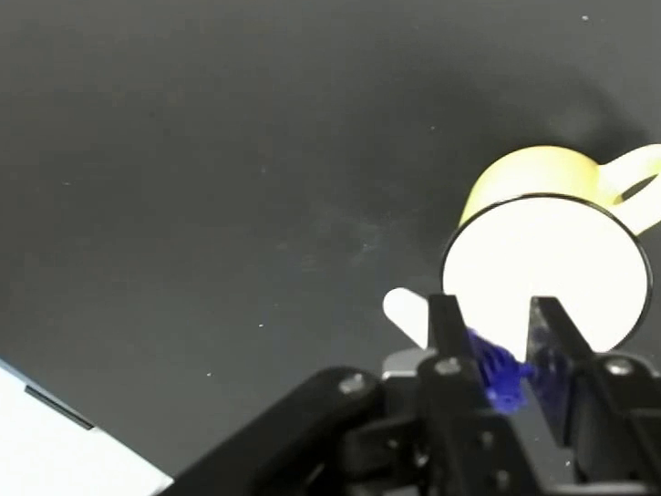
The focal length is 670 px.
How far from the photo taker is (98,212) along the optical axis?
1.557 ft

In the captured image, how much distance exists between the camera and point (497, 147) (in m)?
0.374

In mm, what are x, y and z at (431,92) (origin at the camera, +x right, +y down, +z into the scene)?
(57, -86, 370)

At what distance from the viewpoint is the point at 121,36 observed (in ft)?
1.337

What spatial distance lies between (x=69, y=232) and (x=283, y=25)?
226mm

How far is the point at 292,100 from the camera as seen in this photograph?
0.396m

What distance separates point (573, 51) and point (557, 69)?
12 millimetres

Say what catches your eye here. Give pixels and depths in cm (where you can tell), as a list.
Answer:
- blue cap [505, 380]
- mug [533, 170]: 32.6 cm

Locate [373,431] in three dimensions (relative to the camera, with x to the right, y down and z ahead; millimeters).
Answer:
(8, 32, 116)

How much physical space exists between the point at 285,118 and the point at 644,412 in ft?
1.071

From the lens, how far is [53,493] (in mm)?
947

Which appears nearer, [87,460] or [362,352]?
[362,352]

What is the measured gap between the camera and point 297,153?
1.348 feet

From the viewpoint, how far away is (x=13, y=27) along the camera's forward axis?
42.5cm

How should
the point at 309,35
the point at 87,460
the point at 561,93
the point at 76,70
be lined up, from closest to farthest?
1. the point at 561,93
2. the point at 309,35
3. the point at 76,70
4. the point at 87,460

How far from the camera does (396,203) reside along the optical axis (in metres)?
0.408

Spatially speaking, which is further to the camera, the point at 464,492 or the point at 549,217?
the point at 549,217

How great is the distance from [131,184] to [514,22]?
0.264 meters
